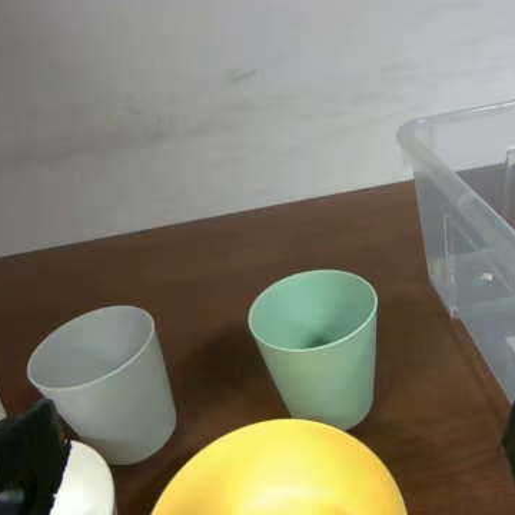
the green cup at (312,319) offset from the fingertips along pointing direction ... 20.2 centimetres
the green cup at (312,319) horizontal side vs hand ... right
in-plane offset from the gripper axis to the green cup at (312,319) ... 1.6 centimetres to the right, 10.9 centimetres down
